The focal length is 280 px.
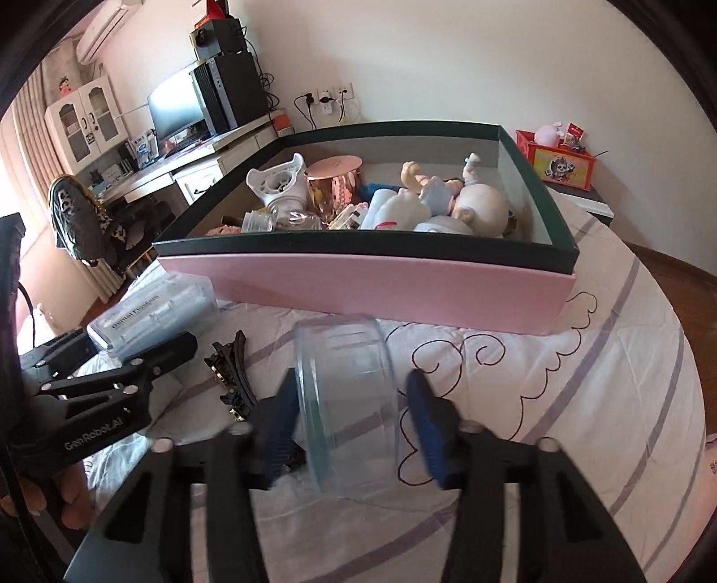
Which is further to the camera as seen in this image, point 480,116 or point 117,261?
point 117,261

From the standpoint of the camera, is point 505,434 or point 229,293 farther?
point 229,293

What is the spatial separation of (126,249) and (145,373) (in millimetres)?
1707

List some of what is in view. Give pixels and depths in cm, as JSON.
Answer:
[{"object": "teal lid", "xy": [345, 395], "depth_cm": 9.1}]

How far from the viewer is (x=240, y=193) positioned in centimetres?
26.0

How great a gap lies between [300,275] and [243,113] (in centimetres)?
118.5

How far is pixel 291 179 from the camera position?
0.23m

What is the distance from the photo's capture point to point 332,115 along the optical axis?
1.06 m

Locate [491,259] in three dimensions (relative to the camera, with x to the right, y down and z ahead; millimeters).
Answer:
(59, -20, 106)

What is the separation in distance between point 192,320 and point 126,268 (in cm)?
171.9

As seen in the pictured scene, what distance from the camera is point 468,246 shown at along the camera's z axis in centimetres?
10.6

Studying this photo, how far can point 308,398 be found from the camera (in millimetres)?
89

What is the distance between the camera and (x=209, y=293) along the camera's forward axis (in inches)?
6.37

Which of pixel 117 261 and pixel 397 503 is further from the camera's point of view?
pixel 117 261

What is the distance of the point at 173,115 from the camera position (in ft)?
3.34

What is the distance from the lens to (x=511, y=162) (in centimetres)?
19.4

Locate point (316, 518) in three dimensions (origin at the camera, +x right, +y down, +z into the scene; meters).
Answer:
(-0.016, 0.090, 0.092)

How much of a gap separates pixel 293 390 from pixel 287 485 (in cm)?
5.0
